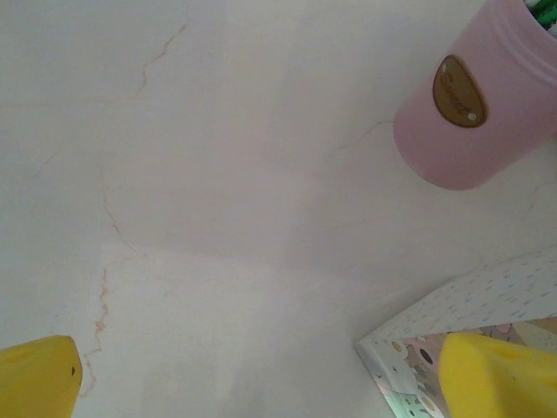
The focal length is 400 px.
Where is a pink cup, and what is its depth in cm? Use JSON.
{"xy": [478, 108], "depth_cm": 27.1}
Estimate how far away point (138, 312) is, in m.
0.278
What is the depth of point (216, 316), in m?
0.284
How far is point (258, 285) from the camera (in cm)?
29.7
